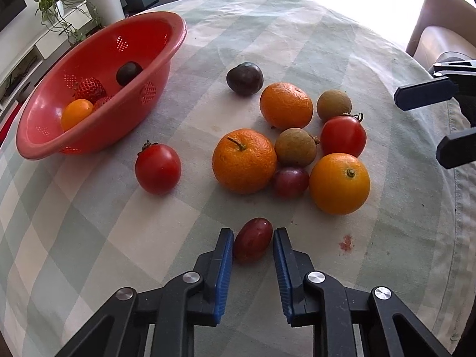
To slide the dark plum horizontally in the image until it touches the strawberry near x=89, y=89, which way does the dark plum move, left or right?
Answer:
left
If you pan a magnifier upward starting at the photo's bottom edge, which of the dark plum or the small red grape near x=253, y=244 does it pass over first?
Answer:
the small red grape
If this picture were projected onto a translucent screen, which side would the strawberry near x=89, y=89 be on for someone watching from behind it: left or right?
Answer:
right
If the robot must leave behind whichever item appears nearer the bottom of the photo, which of the strawberry near x=89, y=89 or the small red grape near x=253, y=244 does it take?
Answer:
the strawberry
